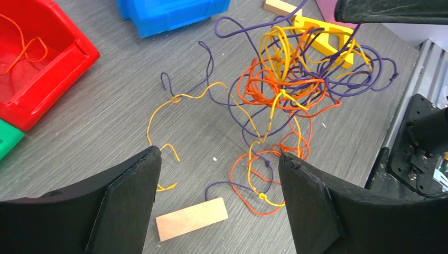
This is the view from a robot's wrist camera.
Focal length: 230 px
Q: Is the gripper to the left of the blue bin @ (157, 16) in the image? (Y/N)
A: N
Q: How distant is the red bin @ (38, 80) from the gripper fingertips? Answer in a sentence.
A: The distance separating the red bin @ (38, 80) from the fingertips is 8 inches.
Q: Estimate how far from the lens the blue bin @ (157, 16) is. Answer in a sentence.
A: The blue bin @ (157, 16) is at a depth of 12 inches.
